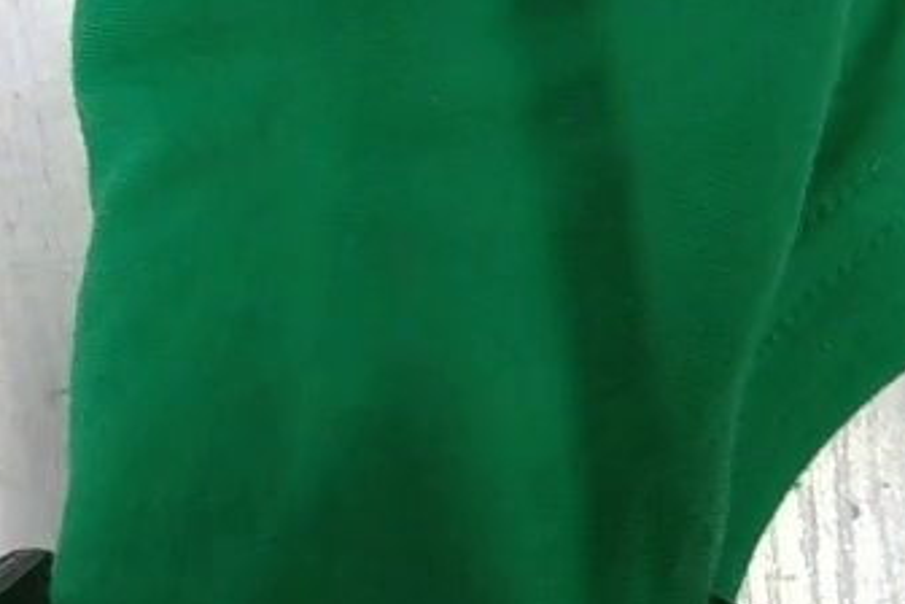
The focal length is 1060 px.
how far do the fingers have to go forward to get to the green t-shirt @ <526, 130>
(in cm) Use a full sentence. The remaining forward travel before the fingers are even with the green t-shirt @ <526, 130> is 1.2 cm.
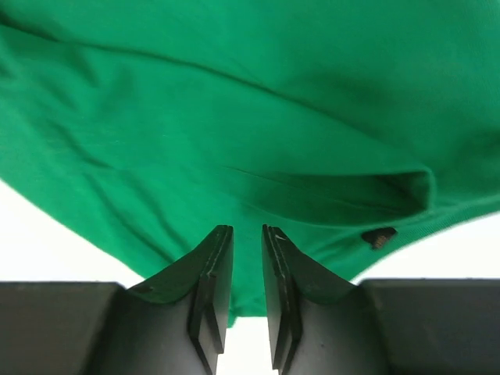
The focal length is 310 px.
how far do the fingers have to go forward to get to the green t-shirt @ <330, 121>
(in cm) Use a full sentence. The remaining forward travel before the fingers are even with the green t-shirt @ <330, 121> is 2.5 cm.
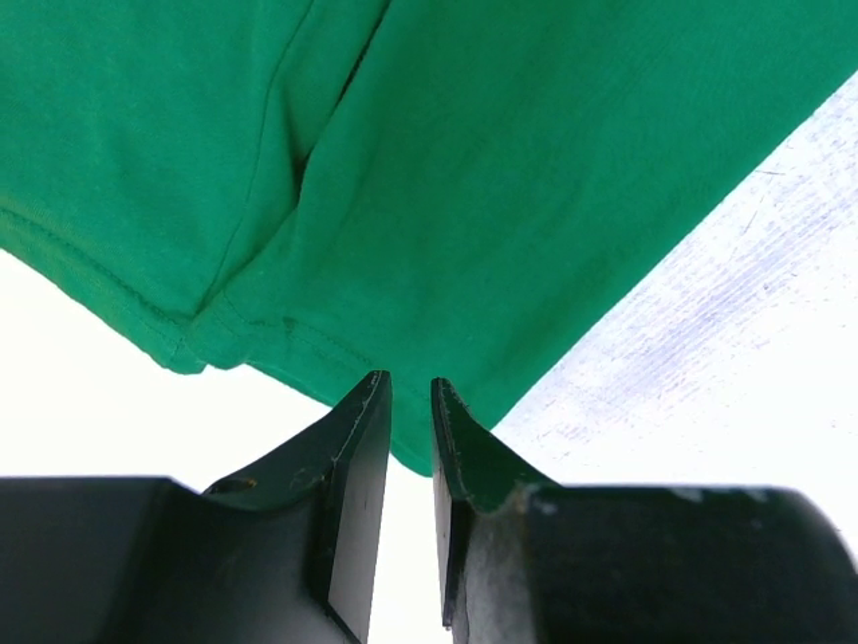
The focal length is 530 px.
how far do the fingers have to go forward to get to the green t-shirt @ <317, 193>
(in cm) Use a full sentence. The remaining forward travel before the fingers are even with the green t-shirt @ <317, 193> is 3.5 cm.
